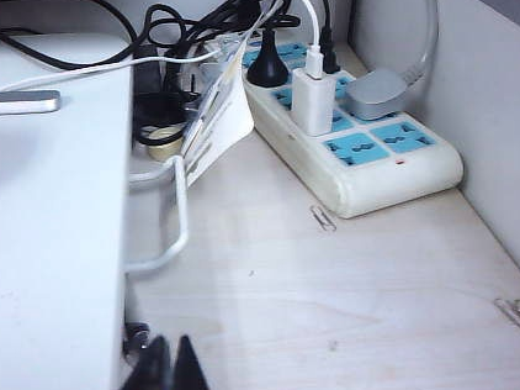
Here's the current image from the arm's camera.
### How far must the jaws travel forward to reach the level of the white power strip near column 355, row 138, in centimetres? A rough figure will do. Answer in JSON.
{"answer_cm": 29}

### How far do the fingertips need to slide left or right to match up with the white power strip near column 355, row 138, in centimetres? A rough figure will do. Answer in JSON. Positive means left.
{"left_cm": -10}

